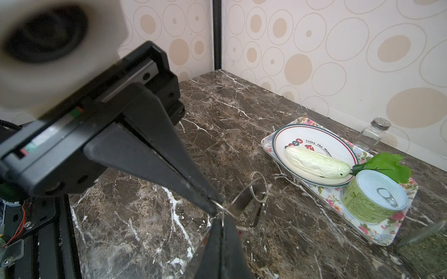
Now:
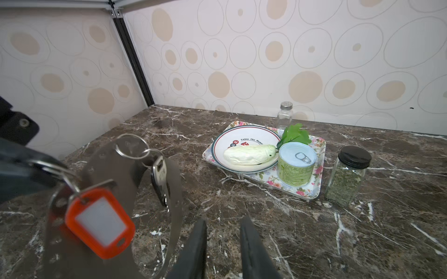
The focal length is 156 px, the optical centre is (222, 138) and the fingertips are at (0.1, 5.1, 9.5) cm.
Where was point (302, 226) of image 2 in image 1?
[355, 266]
